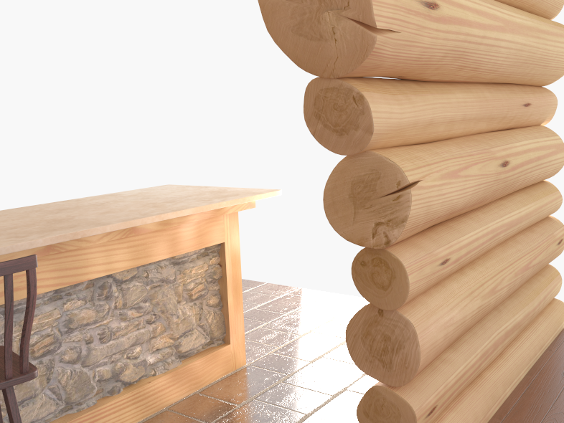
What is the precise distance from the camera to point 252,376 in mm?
4450

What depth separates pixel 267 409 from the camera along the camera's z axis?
395 centimetres

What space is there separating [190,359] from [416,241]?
190cm

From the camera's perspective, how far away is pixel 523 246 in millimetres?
4462

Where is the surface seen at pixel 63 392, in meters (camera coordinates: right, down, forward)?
(-1.20, 0.99, 3.50)

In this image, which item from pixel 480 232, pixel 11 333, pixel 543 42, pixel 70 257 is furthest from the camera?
pixel 543 42

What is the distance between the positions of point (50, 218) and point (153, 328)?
36.3 inches

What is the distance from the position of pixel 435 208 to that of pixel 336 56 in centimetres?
93

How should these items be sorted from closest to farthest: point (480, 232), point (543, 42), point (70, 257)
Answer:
point (70, 257), point (480, 232), point (543, 42)

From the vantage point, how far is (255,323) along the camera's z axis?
18.3 ft

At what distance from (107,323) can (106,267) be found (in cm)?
35

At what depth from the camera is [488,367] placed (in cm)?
403

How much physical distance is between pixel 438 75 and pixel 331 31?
1014mm

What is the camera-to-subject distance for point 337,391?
4.15 m

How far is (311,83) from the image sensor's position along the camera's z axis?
2768mm

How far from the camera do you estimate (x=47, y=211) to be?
4.03 meters

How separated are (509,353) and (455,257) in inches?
52.2

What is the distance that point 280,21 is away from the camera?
2621 mm

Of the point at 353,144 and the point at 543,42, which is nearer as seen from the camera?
the point at 353,144

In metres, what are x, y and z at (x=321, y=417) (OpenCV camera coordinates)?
(0.23, 1.24, 3.81)

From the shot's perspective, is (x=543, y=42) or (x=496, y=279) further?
(x=543, y=42)

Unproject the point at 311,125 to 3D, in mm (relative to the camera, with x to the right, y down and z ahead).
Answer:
(133, -394, 2898)

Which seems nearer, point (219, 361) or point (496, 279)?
point (496, 279)
